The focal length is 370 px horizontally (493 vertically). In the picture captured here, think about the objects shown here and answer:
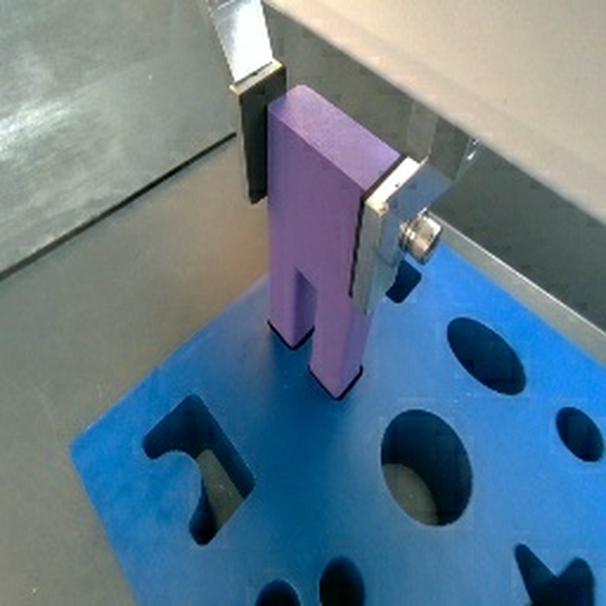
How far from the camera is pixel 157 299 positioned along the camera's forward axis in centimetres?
28.4

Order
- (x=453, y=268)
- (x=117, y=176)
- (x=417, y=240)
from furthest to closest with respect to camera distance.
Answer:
(x=117, y=176)
(x=453, y=268)
(x=417, y=240)

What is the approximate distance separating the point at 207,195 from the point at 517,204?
27.0 centimetres

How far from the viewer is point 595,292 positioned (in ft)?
0.917

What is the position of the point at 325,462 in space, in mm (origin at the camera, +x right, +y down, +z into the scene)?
(14, 56, 172)

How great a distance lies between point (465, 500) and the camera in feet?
0.564

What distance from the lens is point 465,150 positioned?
0.309 ft

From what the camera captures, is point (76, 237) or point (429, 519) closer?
point (429, 519)

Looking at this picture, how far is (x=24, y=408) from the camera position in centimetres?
23.5

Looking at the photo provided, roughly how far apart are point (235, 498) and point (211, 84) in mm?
320

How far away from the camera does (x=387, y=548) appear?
0.508 feet

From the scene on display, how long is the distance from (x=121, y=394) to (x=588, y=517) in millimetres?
259

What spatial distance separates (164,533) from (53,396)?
5.39 inches

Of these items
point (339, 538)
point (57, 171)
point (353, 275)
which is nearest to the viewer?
point (353, 275)

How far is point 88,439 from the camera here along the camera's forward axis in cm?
17.4

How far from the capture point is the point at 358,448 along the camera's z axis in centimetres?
17.7

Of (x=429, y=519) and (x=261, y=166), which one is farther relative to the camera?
(x=429, y=519)

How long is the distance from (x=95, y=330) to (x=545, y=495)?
283mm

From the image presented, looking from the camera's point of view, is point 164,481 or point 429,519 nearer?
point 164,481

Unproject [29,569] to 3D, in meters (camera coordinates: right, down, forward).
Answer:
(-0.138, 0.104, 0.190)

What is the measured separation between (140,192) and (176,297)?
0.110 meters

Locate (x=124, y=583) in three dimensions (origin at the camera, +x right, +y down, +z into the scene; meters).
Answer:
(-0.088, 0.108, 0.188)

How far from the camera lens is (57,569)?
0.190 metres
